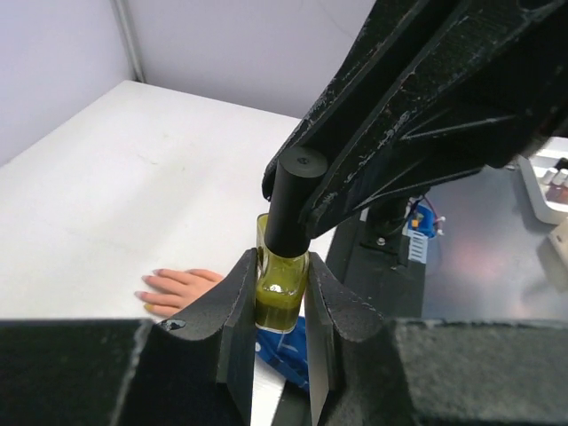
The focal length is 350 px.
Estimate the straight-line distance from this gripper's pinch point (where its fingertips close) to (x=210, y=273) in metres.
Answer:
0.415

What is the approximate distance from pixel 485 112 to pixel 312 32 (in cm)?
75.5

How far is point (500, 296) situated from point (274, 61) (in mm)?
696

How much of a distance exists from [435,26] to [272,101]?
0.871 m

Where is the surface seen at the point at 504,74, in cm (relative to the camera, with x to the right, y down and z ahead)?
(7.0, -4.6, 11.0)

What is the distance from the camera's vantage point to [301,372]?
444mm

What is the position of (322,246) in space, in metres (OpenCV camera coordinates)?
(0.065, 0.050, 0.623)

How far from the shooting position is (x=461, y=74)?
89 millimetres

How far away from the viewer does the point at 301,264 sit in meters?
0.127

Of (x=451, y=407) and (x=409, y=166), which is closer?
(x=451, y=407)

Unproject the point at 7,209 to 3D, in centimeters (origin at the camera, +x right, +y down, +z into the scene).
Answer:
(-51.9, -1.6, 64.1)

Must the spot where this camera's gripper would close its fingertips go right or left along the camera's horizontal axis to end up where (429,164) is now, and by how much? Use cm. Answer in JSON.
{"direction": "right", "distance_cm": 5.4}

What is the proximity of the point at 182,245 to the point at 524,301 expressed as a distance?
580 mm

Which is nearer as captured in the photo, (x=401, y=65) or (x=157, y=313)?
(x=401, y=65)

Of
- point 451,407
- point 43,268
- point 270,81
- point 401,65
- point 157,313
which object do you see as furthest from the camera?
point 270,81

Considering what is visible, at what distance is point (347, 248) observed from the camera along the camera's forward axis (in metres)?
0.620

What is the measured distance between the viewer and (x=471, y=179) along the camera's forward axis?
759 mm

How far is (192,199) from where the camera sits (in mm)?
682

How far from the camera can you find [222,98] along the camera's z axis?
971 millimetres

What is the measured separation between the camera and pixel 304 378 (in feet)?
1.452

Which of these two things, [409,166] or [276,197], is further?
[409,166]

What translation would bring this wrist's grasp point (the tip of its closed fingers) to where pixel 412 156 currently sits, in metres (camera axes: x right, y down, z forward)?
(0.047, -0.039, -0.026)

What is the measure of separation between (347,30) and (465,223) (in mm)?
472

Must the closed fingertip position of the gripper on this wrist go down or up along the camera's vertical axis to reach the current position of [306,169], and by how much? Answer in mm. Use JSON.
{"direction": "up", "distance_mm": 31}

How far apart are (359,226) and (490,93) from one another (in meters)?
0.542

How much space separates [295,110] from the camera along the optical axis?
0.920m

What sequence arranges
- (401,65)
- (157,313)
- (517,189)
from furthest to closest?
(517,189) → (157,313) → (401,65)
